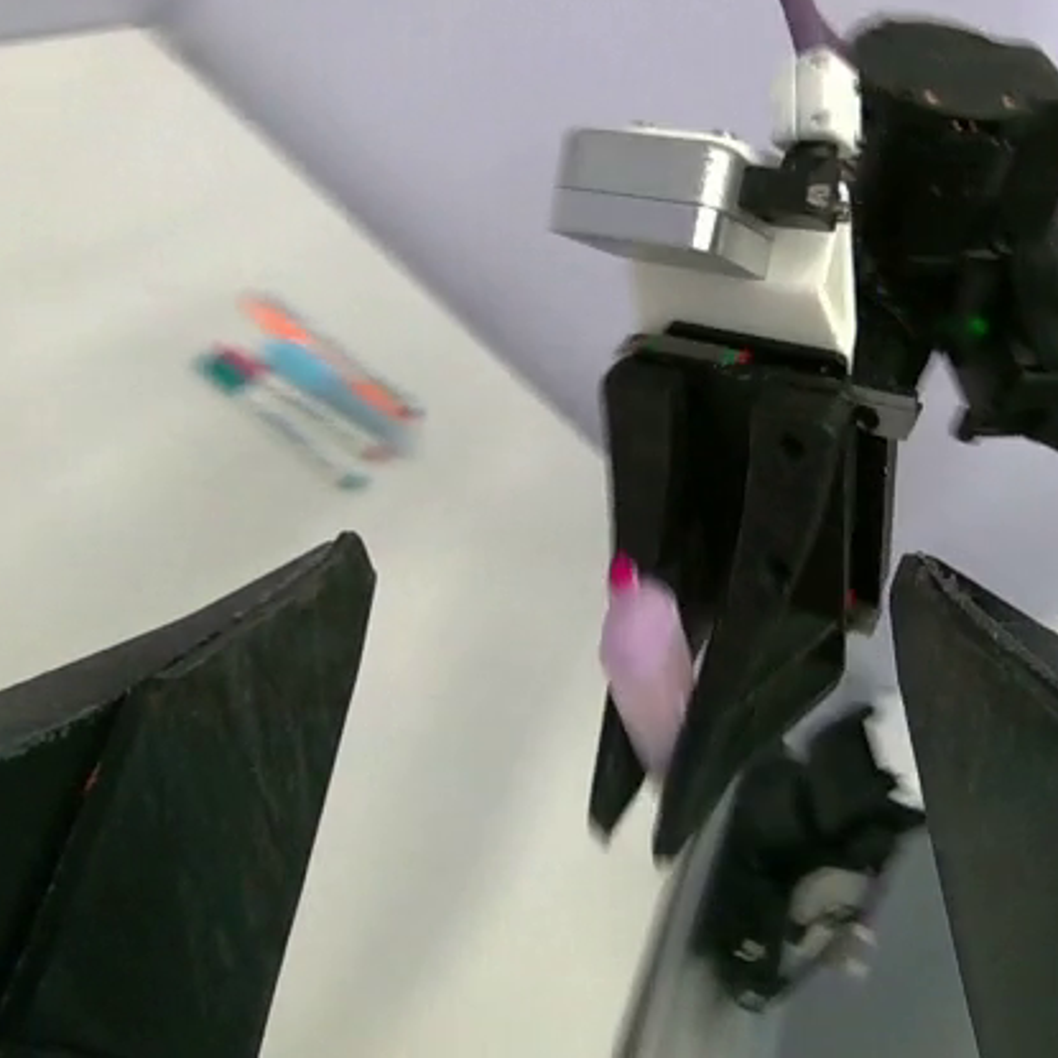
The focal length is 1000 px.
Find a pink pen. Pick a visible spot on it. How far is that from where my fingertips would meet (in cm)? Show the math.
Where the fingertips would meet: at (629, 571), depth ≈ 14.9 cm
Pink pen: at (641, 638), depth ≈ 24.5 cm
Forward = object depth - fingertip depth = 24.5 - 14.9 = 9.6 cm
Right of the fingertips ≈ -0.1 cm
Down from the fingertips ≈ 2.8 cm
Straight-line distance = sqrt(forward^2 + right^2 + down^2) = sqrt(9.6^2 + (-0.1)^2 + 2.8^2) = 10.0 cm
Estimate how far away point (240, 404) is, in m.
0.629
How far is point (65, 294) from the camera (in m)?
0.589
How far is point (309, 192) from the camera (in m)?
0.807
